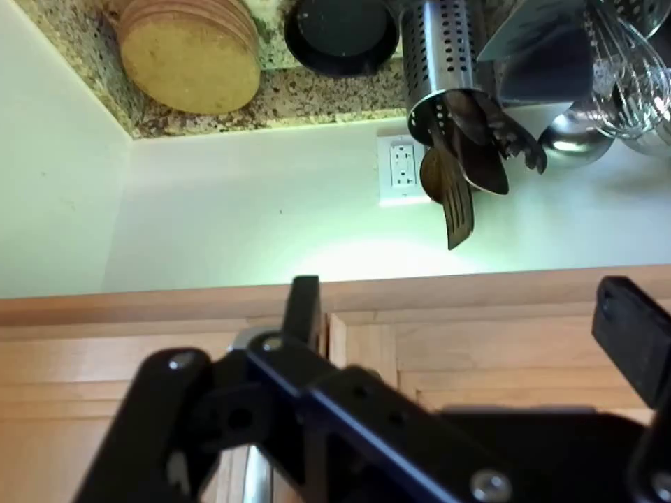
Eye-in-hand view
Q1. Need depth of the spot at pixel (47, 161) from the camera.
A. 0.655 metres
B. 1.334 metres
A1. A.

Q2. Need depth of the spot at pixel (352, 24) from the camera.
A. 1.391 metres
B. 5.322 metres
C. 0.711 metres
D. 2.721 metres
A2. C.

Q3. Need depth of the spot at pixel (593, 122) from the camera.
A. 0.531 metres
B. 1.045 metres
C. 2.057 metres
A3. A.

